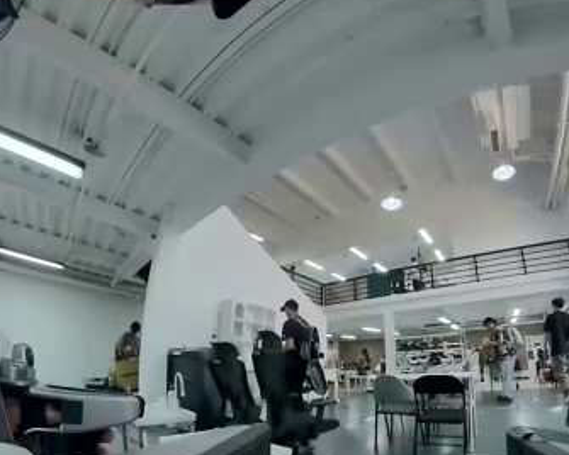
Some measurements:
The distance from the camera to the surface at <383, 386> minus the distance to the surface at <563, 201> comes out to -2.1 meters.
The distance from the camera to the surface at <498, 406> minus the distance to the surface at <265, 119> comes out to 0.4 meters.
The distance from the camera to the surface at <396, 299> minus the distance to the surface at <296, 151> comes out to 4.1 meters.
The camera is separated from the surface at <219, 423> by 2.0 meters.
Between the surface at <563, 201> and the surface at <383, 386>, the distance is 6.5 meters.
